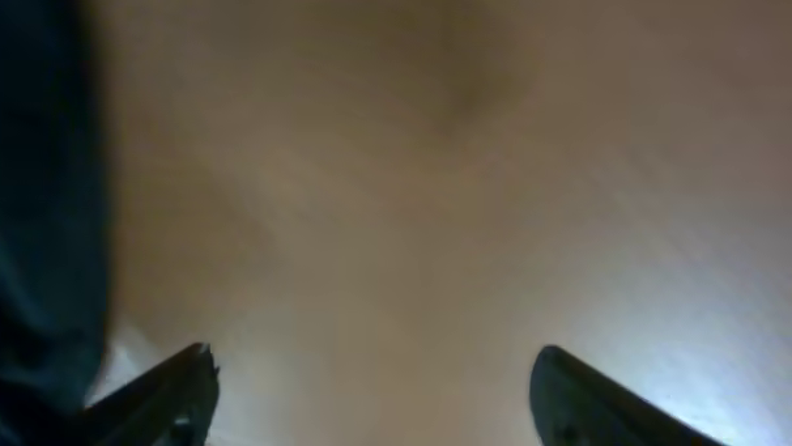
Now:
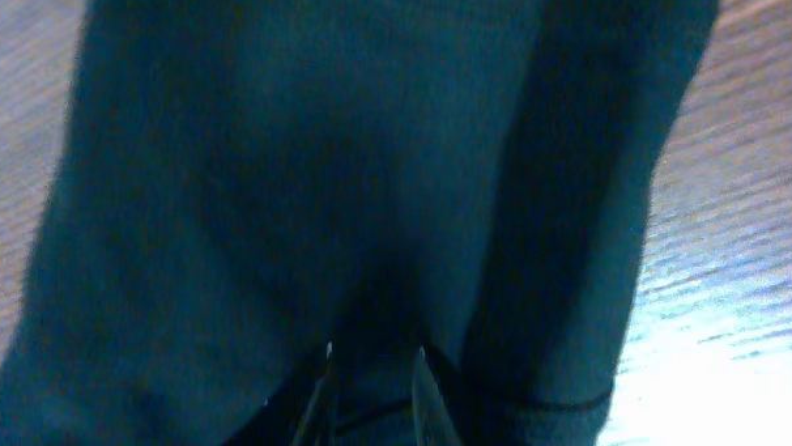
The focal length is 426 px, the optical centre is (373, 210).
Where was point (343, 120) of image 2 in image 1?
out of view
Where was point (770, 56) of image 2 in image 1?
out of view
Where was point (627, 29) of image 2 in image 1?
out of view
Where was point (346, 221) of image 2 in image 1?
out of view
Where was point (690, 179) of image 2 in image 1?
out of view
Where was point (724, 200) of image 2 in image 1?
out of view
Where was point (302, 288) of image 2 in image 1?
out of view
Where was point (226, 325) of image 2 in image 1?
out of view
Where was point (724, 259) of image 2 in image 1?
out of view
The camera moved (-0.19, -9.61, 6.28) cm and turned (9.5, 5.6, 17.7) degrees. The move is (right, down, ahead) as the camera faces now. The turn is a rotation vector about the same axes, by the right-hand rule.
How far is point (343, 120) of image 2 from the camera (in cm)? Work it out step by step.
Same point in image 1: out of view, so can't triangulate
Depth ≈ 9.5 cm
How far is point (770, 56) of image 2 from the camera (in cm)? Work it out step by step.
Same point in image 1: out of view, so can't triangulate
Depth ≈ 8.2 cm
